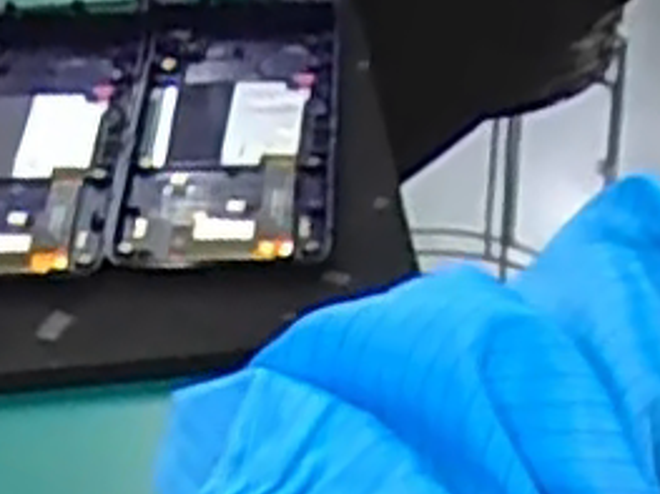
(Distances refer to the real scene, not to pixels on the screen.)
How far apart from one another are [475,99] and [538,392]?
98.1cm

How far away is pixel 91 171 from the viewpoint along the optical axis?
576 millimetres

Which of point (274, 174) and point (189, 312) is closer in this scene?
point (189, 312)

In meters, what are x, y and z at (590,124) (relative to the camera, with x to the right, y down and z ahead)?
(0.231, -0.109, 1.341)

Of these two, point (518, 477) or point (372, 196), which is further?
point (372, 196)

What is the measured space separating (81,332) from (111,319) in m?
0.011

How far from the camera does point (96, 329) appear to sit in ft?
1.669

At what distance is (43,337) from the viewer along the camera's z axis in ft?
1.667

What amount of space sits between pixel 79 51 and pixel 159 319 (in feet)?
0.589

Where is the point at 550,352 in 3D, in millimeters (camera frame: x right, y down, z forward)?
(41, 19, 278)

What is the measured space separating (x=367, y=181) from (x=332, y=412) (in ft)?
0.978

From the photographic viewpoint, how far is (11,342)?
1.668 ft

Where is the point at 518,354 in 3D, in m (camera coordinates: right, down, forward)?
(0.035, 0.020, 0.278)

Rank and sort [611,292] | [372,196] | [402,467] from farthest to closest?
[372,196] → [611,292] → [402,467]

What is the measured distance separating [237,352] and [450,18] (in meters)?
0.691

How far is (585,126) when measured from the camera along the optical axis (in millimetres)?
1342

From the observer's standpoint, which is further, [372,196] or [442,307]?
[372,196]

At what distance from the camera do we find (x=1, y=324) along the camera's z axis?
0.514 meters

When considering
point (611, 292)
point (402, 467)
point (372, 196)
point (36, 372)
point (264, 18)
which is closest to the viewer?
point (402, 467)

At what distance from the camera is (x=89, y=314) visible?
0.514 meters

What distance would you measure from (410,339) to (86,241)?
0.275 metres

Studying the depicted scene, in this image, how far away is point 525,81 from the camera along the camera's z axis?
1.258 m

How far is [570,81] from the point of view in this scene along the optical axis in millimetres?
1304
